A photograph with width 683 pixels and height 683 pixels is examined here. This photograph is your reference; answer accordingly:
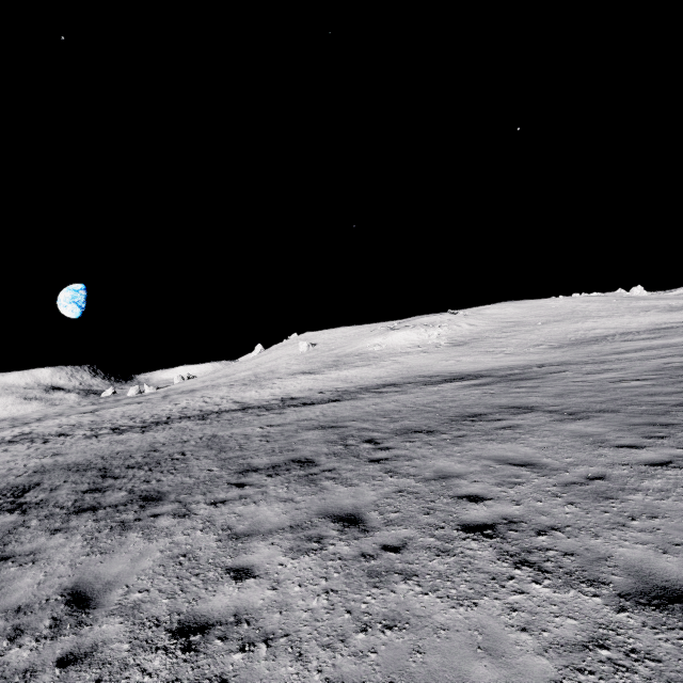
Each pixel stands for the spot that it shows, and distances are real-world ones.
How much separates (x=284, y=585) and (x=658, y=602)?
166 inches

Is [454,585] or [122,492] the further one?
[122,492]

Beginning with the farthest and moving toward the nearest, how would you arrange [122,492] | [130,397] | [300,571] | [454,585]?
[130,397] → [122,492] → [300,571] → [454,585]

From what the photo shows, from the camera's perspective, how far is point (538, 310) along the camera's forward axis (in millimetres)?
58969

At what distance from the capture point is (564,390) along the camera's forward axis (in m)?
14.5

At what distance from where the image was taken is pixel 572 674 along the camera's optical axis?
2877mm

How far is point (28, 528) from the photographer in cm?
833

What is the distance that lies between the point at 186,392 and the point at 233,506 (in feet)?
164

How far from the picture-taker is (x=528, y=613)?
11.7 ft

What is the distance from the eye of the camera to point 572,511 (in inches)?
209

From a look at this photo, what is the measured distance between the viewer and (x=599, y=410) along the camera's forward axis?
10.6 meters

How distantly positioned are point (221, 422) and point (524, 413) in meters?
17.0

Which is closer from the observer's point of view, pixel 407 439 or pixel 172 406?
pixel 407 439

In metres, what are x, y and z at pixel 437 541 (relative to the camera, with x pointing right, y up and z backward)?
(1.43, -2.99, -5.11)

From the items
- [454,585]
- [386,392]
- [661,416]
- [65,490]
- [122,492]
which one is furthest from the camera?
[386,392]

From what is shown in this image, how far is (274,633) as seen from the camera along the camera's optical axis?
152 inches

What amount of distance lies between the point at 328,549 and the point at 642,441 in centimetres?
739

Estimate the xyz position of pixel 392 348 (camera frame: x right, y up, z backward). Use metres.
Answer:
(7.27, -1.00, -49.00)

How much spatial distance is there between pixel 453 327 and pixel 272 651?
172 ft

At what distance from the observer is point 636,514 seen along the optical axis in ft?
16.3

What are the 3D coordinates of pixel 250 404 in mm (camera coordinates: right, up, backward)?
(-7577, -5273, -28359)

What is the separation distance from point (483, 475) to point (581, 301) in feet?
232

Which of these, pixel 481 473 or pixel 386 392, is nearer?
pixel 481 473
